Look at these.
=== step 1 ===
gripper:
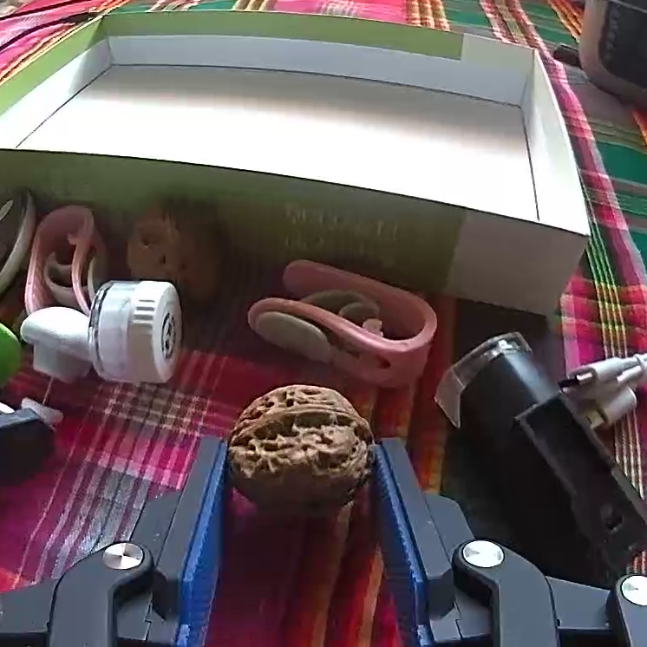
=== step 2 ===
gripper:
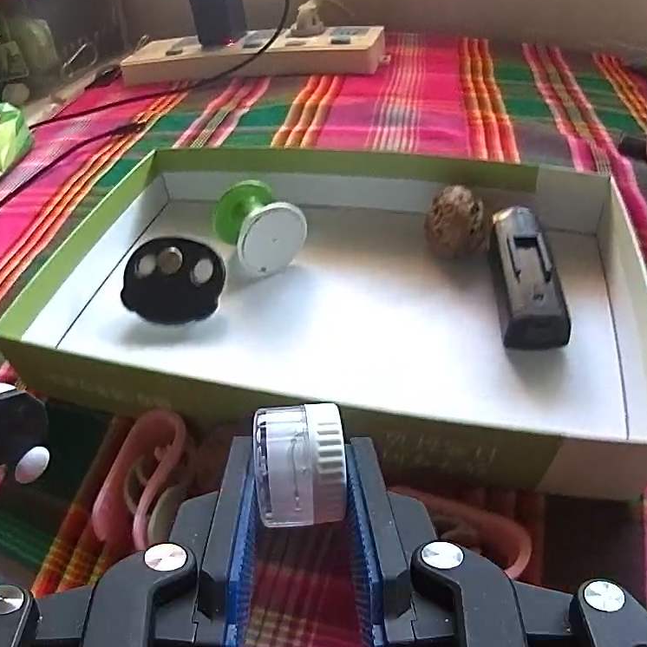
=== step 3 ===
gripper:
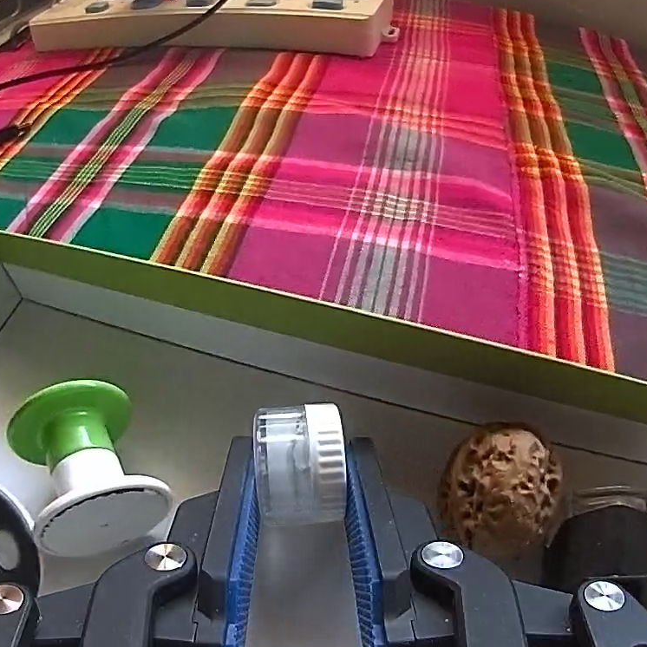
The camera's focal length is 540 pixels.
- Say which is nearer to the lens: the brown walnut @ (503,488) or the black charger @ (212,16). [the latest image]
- The brown walnut is closer.
